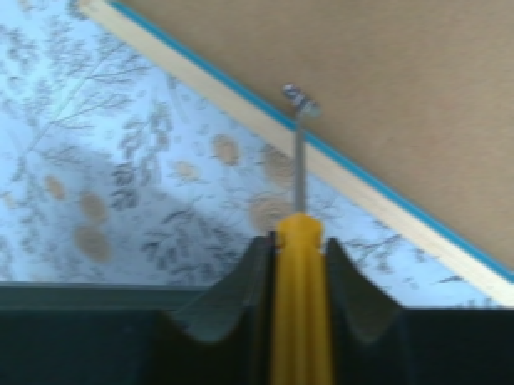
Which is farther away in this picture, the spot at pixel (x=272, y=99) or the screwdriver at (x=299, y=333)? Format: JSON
{"answer": "spot at pixel (x=272, y=99)"}
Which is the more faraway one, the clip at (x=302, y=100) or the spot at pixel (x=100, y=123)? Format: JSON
{"answer": "spot at pixel (x=100, y=123)"}
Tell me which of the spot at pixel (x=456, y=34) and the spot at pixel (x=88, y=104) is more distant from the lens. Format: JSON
{"answer": "spot at pixel (x=88, y=104)"}
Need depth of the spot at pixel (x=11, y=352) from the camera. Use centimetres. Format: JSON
{"answer_cm": 3.5}
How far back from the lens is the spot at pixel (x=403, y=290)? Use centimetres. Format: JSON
{"answer_cm": 25.9}
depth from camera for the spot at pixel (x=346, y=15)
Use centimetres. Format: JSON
{"answer_cm": 19.3}
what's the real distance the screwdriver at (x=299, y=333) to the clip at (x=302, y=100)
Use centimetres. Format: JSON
{"answer_cm": 15.2}
